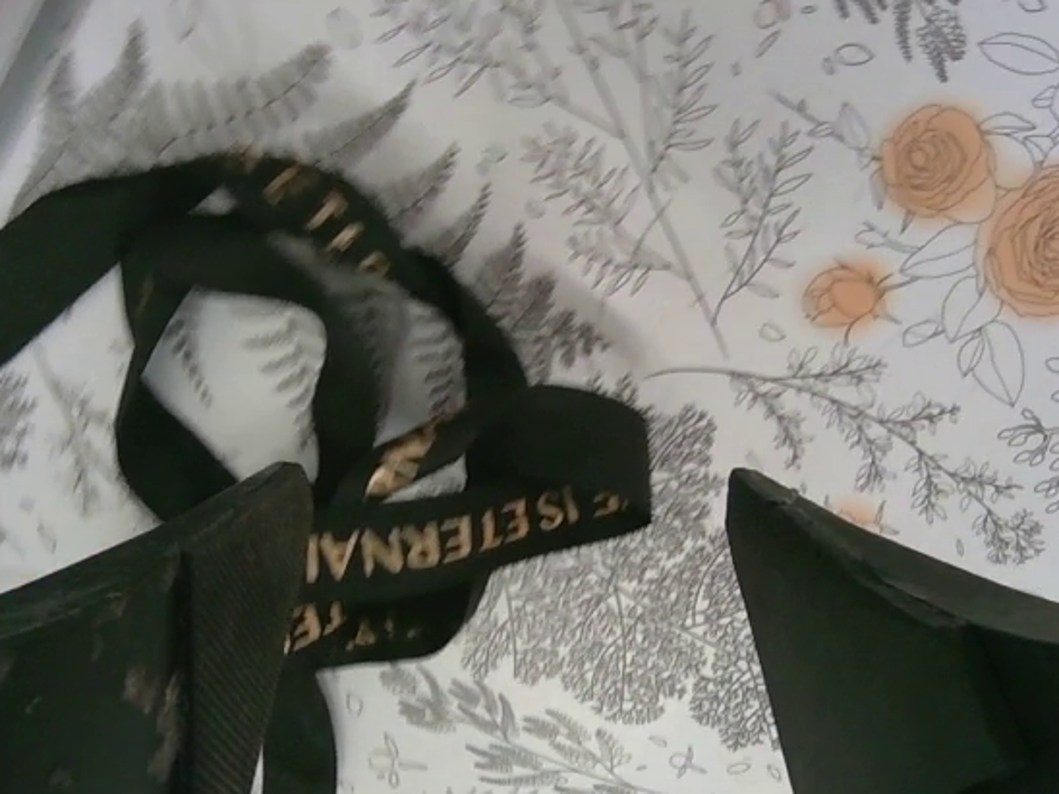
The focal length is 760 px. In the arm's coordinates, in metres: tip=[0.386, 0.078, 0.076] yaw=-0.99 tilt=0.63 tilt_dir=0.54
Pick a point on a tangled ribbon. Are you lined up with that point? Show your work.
Tangled ribbon: pixel (536, 499)
Going straight down, the gripper lands at: (512, 428)
Offset right in the picture ≈ 0.007 m
Offset up in the picture ≈ -0.026 m
Picture right, in the arm's axes = (cos(yaw), sin(yaw)) = (cos(-0.99), sin(-0.99)) = (0.549, -0.836)
Picture up, in the arm's axes = (-sin(yaw), cos(yaw)) = (0.836, 0.549)
Move = offset right * picture right + offset up * picture up = 0.007 * (0.549, -0.836) + (-0.026) * (0.836, 0.549) = (-0.018, -0.020) m
New position = tip + move = (0.386, 0.078) + (-0.018, -0.020) = (0.368, 0.058) m
Distance to move = sqrt((-0.018)^2 + (-0.020)^2) = 0.027 m
Lined up (within 0.02 m)? 0.027 >= 0.02, so no
